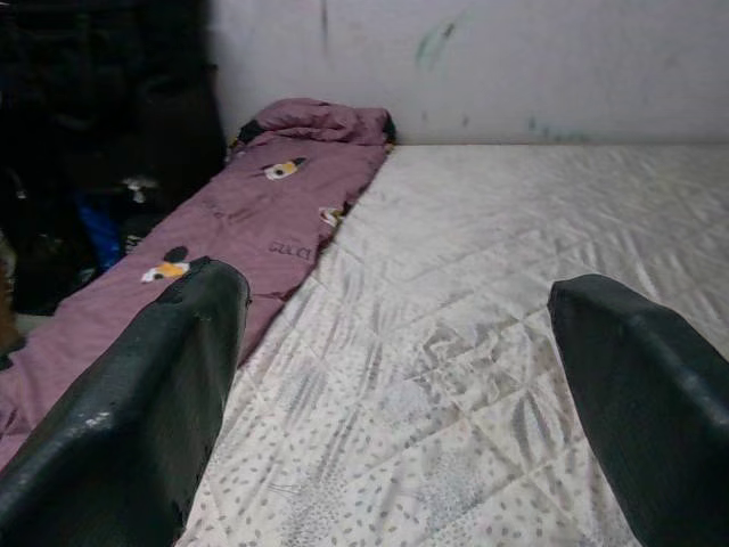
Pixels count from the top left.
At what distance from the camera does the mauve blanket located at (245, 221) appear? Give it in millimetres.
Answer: 1026mm.
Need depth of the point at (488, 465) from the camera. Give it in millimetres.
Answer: 514mm.
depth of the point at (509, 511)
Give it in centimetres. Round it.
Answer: 47cm.
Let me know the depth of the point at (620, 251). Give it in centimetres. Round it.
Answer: 83cm.
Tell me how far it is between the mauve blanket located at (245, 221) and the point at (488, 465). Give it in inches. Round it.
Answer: 29in.
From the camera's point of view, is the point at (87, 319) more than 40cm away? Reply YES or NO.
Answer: YES.
